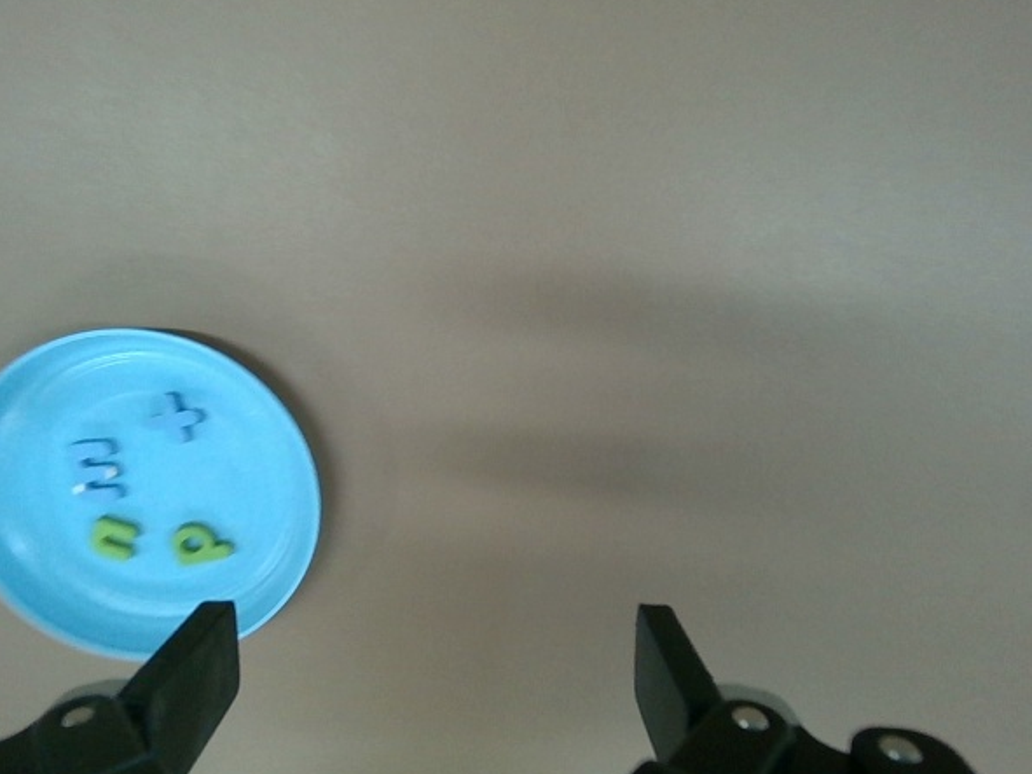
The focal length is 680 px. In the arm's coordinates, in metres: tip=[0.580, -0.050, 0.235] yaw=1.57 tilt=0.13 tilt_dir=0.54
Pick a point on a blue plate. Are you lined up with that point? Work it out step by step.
Blue plate: pixel (137, 483)
Spot straight below the gripper: (433, 411)
Offset right in the image ≈ -0.175 m
Offset up in the image ≈ -0.036 m
Image right, in the arm's axes = (cos(yaw), sin(yaw)) = (cos(1.57), sin(1.57)) = (0.001, 1.000)
Image up, in the arm's axes = (-sin(yaw), cos(yaw)) = (-1.000, 0.001)
Move = offset right * image right + offset up * image up = -0.175 * (0.001, 1.000) + (-0.036) * (-1.000, 0.001) = (0.036, -0.175) m
Goal = tip + move = (0.580, -0.050) + (0.036, -0.175) = (0.616, -0.225) m
Length of the move = sqrt(0.036^2 + (-0.175)^2) = 0.179 m
Lined up (within 0.02 m)? 0.179 >= 0.02, so no
